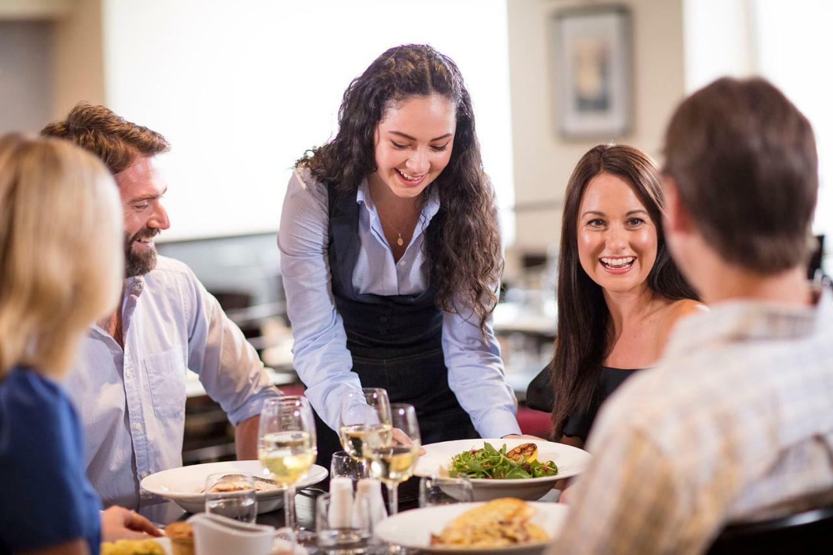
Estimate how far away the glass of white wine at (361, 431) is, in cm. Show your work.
Edges: (387, 393), (349, 456)
Physical size ≈ 9.5 cm
Apparent size = √((387 − 349)² + (456 − 393)²) = 74 px
Focal length ≈ 1620 px
Depth = focal length × physical size / apparent size = 1620 × 9.5 / 74 = 208.0 cm
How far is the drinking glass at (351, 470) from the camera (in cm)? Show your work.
Edges: (329, 475), (368, 475)
Physical size ≈ 5.2 cm
Apparent size = 368 − 329 = 39 px
Depth = focal length × physical size / apparent size = 1620 × 5.2 / 39 = 216.0 cm
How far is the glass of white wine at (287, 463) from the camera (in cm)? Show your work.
Edges: (287, 396), (287, 527)
Physical size ≈ 16.4 cm
Apparent size = 527 − 396 = 131 px
Depth = focal length × physical size / apparent size = 1620 × 16.4 / 131 = 202.8 cm
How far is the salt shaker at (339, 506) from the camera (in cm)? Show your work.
Edges: (342, 477), (340, 528)
Physical size ≈ 6.3 cm
Apparent size = √((342 − 340)² + (528 − 477)²) = 51 px
Depth = focal length × physical size / apparent size = 1620 × 6.3 / 51 = 200.1 cm
